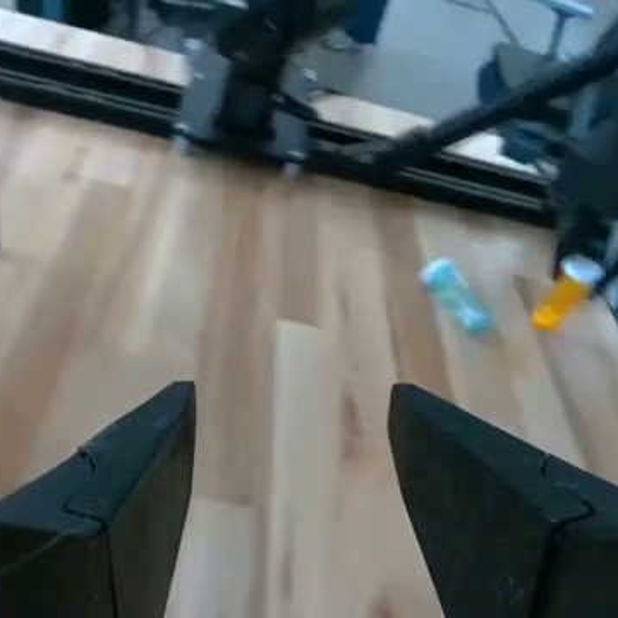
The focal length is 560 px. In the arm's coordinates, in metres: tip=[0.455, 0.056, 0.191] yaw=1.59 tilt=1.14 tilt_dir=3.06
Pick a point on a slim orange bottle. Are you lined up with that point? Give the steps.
Slim orange bottle: pixel (582, 273)
Spot straight below the gripper: below the image
Error right in the image ≈ 0.272 m
Error up in the image ≈ 0.255 m
Image right, in the arm's axes = (cos(yaw), sin(yaw)) = (cos(1.59), sin(1.59)) = (-0.019, 1.000)
Image up, in the arm's axes = (-sin(yaw), cos(yaw)) = (-1.000, -0.019)
Move = error right · image right + error up · image up = 0.272 · (-0.019, 1.000) + 0.255 · (-1.000, -0.019) = (-0.260, 0.267) m
Target = tip + move = (0.455, 0.056) + (-0.260, 0.267) = (0.195, 0.323) m
Length of the move = √((-0.260)² + 0.267²) = 0.373 m
Lined up (within 0.02 m)? 0.373 ≥ 0.02, so no
